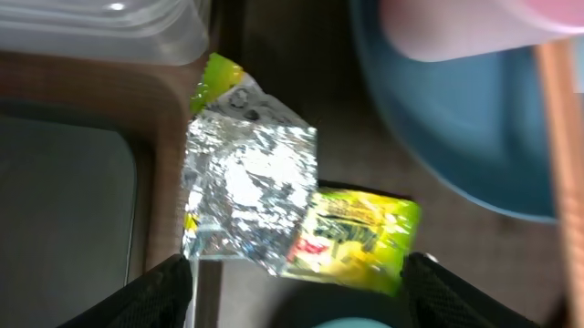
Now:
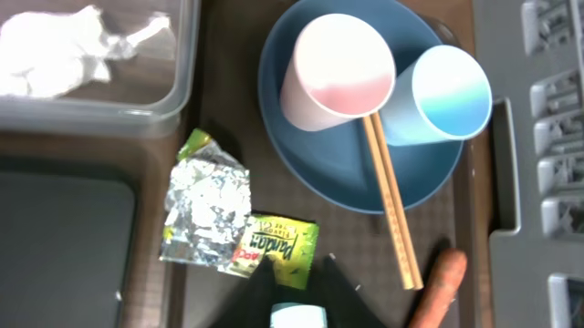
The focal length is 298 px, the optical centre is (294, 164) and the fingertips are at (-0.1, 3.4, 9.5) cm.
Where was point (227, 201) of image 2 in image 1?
[279, 170]
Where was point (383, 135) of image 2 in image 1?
[570, 73]
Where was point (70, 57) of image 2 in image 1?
out of view
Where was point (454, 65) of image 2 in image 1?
out of view
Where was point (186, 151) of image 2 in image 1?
[205, 93]
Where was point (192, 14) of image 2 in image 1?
out of view
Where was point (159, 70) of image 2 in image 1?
out of view
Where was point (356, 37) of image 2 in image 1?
out of view
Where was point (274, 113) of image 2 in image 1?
[372, 35]
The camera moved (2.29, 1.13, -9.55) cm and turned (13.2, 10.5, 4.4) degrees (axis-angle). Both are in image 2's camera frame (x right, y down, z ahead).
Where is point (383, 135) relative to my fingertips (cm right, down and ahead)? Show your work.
Same point in image 1: (570, 73)
Lens distortion: small
Corrected for the turn = (570, 73) rotated by (-13.2, -10.5, -4.4) degrees = (470, 136)
Shift in x = 470 - 383 = 87 px
Pixels from centre = 470 - 294 = 176 px
Depth = (focal length * move right - pixels from centre * move ahead) / shift = (298 * 2.29 - 176 * (-9.55)) / 87 = (682.42 - (-1680.8)) / 87 = 2363.22 / 87 = 27.2 cm
Right of the camera = (x - centre x) * depth / focal length = (383 - 294) * 27.2 / 298 = 8.1 cm
Down from the camera = (y - centre y) * depth / focal length = (135 - 164) * 27.2 / 298 = -2.6 cm
Offset = (right, down, depth) - fingertips = (8.1, -2.6, 27.2) - (-0.1, 3.4, 9.5) = (8.2, -6.0, 17.7) cm
Between the fingers? no
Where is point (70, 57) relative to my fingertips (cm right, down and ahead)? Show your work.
Same point in image 1: out of view, so can't triangulate
Estimated depth: about 21.2 cm
Right of the camera: about -16.2 cm
Down from the camera: about -7.7 cm
Offset = (right, down, depth) - fingertips = (-16.2, -7.7, 21.2) - (-0.1, 3.4, 9.5) = (-16.1, -11.1, 11.7) cm
Between the fingers? no
